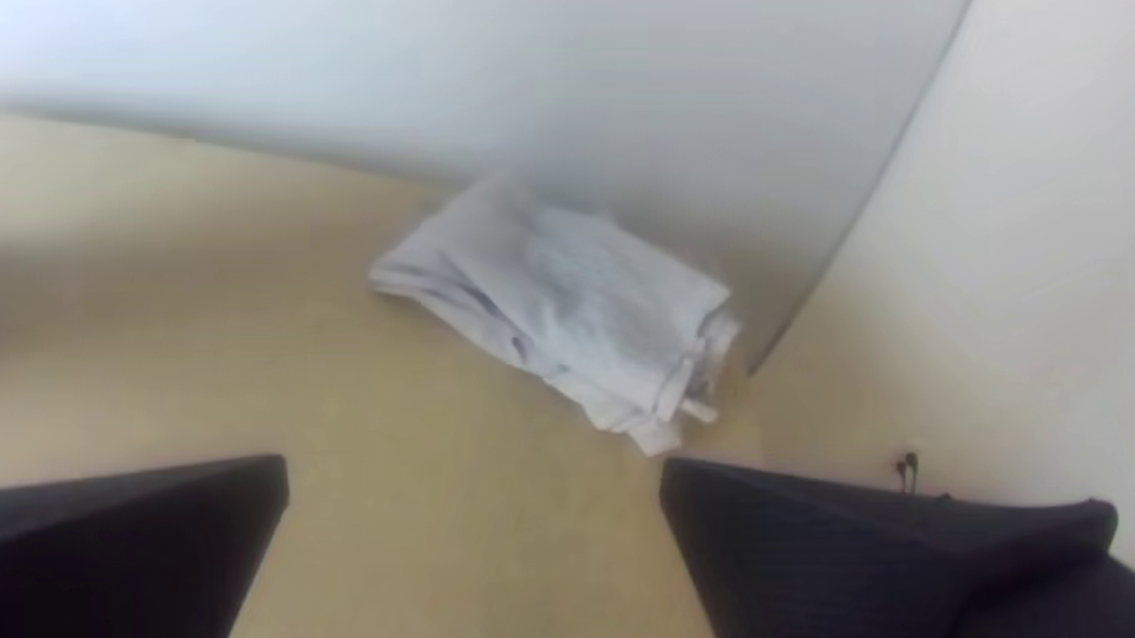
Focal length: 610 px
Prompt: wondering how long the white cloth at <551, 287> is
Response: 266mm

